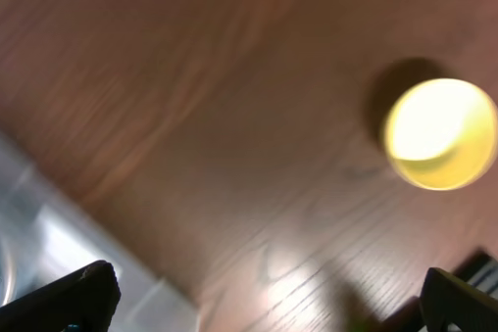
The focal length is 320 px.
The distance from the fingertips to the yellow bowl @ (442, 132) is 36.7 centimeters.
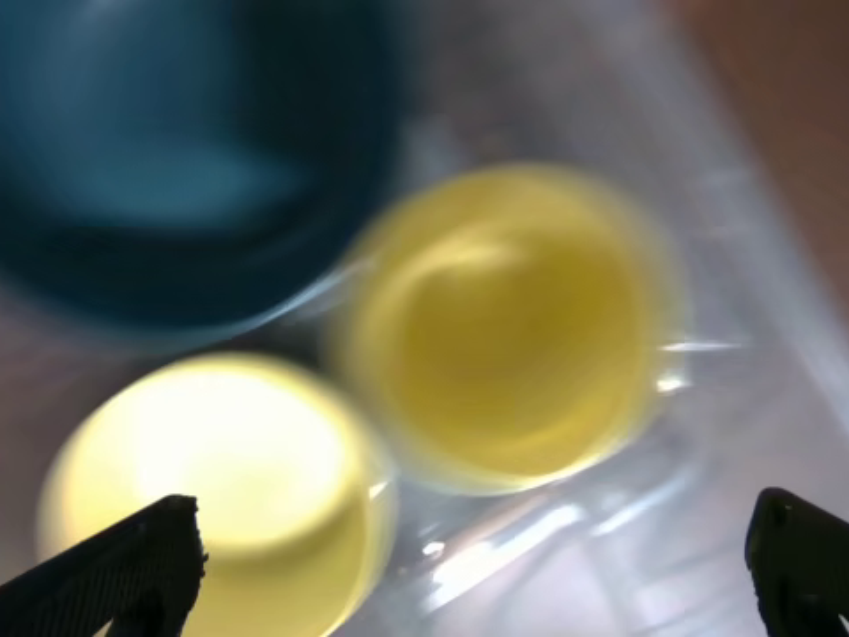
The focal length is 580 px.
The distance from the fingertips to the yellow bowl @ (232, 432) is 19.0 centimeters.
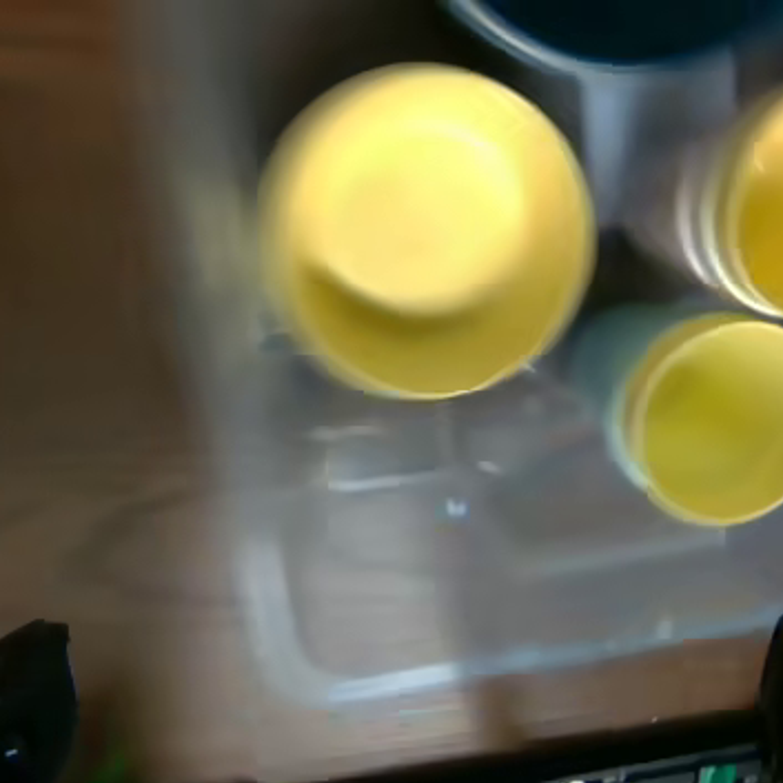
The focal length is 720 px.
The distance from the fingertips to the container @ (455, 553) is 29.6 centimeters.
